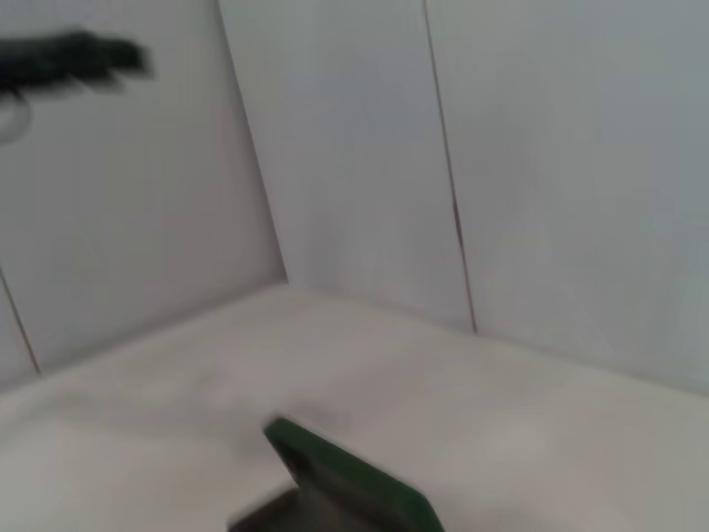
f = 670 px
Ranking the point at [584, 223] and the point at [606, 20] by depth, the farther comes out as the point at [584, 223].
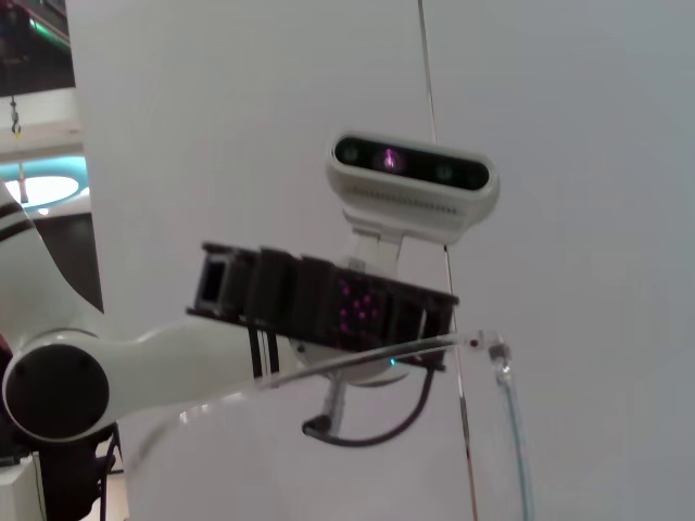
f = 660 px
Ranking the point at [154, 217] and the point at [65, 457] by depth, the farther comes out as the point at [65, 457].
